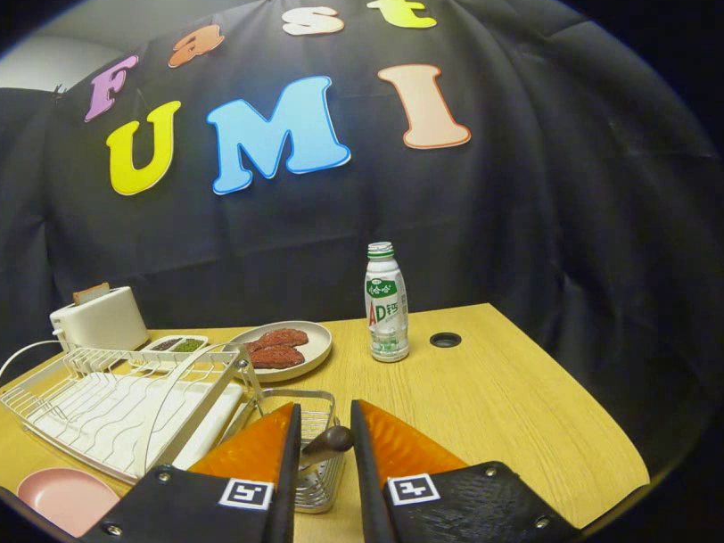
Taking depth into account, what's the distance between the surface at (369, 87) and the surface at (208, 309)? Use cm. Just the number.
75.5
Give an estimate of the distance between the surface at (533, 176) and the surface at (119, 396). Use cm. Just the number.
99.4
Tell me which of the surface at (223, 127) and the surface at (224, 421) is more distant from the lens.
surface at (223, 127)
